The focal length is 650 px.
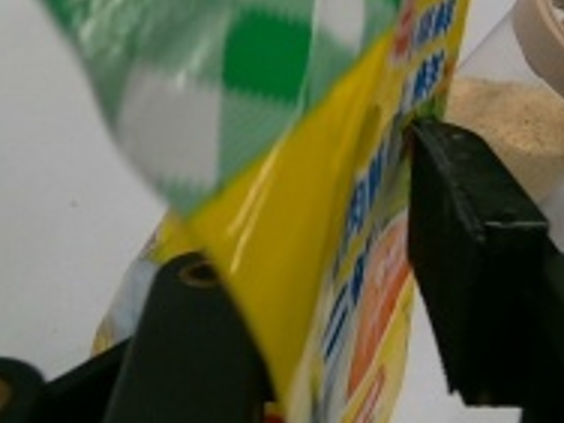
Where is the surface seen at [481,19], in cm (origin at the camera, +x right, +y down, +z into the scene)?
(13.2, -12.7, 42.0)

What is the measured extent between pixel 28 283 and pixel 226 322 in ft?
0.54

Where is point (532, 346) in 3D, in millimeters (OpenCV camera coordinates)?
(30, 16, 77)

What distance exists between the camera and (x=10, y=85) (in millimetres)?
250

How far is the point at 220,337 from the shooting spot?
0.07 m

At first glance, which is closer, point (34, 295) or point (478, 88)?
point (34, 295)

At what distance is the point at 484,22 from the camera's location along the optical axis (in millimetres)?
419

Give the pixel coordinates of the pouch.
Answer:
(262, 31)

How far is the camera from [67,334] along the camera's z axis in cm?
21.2

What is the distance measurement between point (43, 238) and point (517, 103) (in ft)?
0.67

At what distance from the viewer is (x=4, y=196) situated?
0.743ft

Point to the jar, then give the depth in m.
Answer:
(544, 106), 0.275 m

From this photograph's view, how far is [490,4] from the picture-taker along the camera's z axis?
434mm

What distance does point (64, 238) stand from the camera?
22.8 cm

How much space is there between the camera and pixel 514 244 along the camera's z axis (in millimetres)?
75

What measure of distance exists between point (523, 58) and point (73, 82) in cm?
19.0

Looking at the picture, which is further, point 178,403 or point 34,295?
point 34,295
